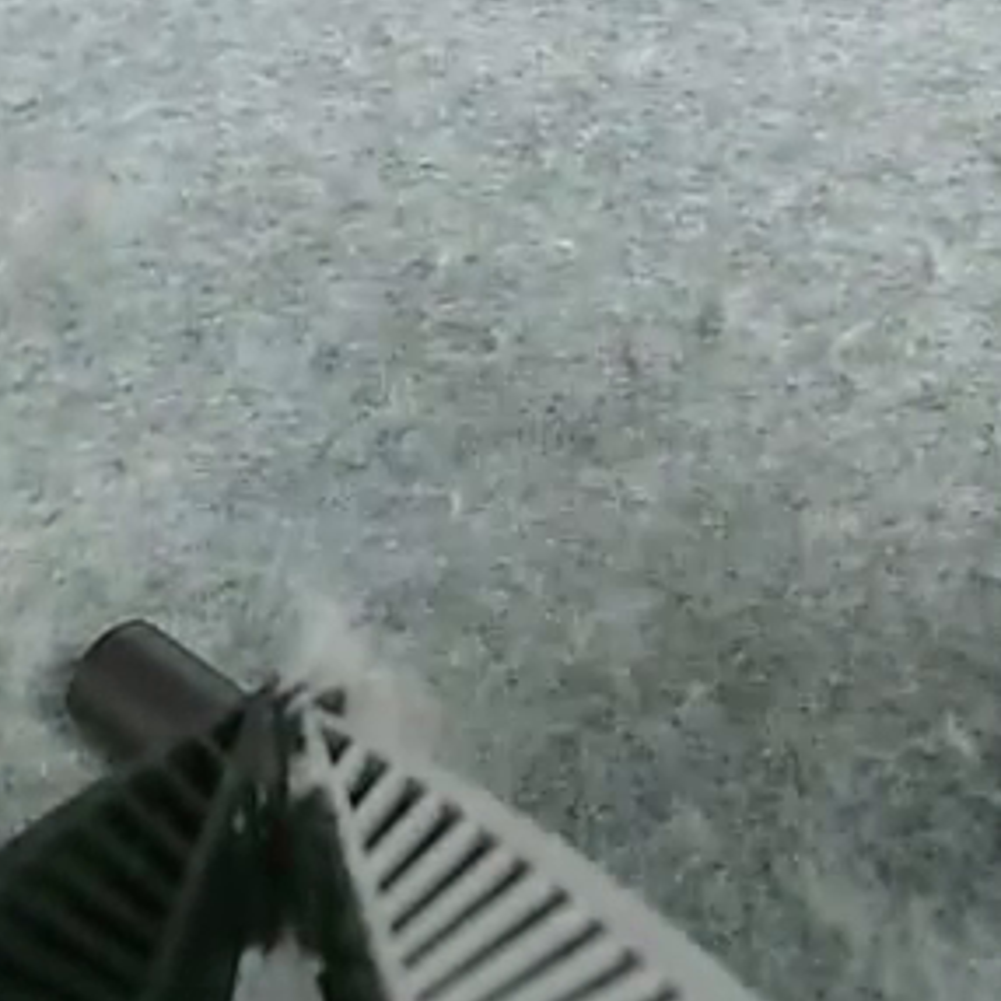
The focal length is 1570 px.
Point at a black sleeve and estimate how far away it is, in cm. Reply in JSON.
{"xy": [152, 684], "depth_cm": 21.4}
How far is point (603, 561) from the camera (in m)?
0.24
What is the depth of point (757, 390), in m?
0.27
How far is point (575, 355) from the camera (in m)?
0.28
